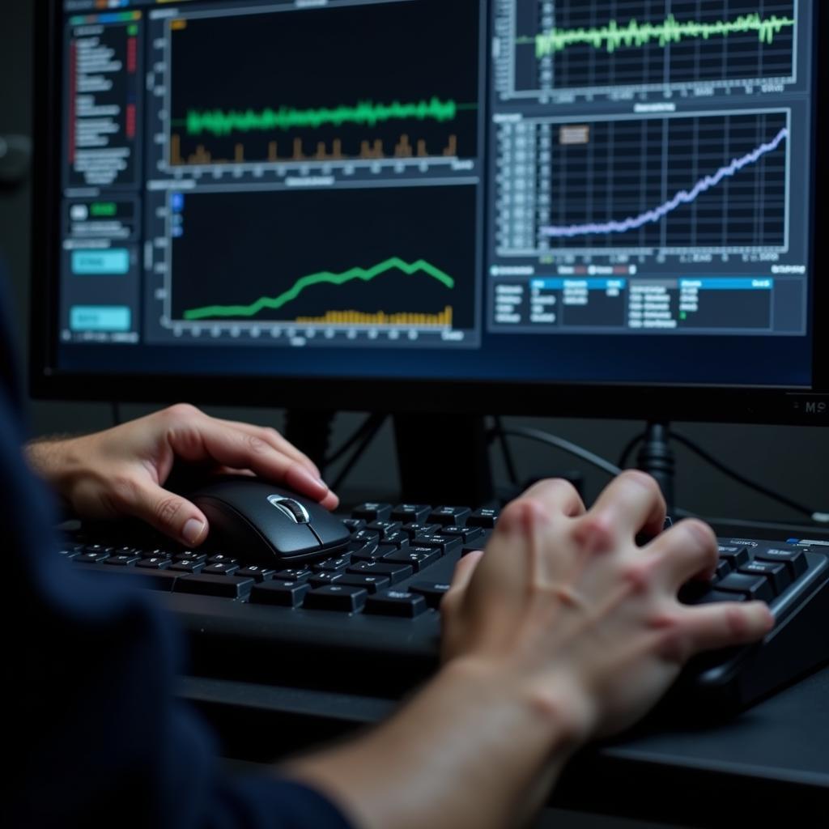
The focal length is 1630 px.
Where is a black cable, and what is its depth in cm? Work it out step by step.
Pixel: (358, 452)
Edges: (333, 489), (384, 414)
Span in pixels = √((384 − 333)² + (489 − 414)²) = 91 px
True span ≈ 6.9 cm
Distance = focal length × true span / span in pixels = 1630 × 6.9 / 91 = 123.6 cm
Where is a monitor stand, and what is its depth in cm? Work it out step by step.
Pixel: (444, 459)
Edges: (393, 416), (491, 499)
Span in pixels = √((491 − 393)² + (499 − 416)²) = 128 px
True span ≈ 9.1 cm
Distance = focal length × true span / span in pixels = 1630 × 9.1 / 128 = 115.9 cm
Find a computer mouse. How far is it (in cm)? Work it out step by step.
Pixel: (267, 522)
Edges: (187, 495), (346, 544)
Span in pixels = √((346 − 187)² + (544 − 495)²) = 166 px
True span ≈ 9.2 cm
Distance = focal length × true span / span in pixels = 1630 × 9.2 / 166 = 90.3 cm
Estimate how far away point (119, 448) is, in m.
1.019
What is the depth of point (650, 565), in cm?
75.0
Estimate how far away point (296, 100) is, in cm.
114.4
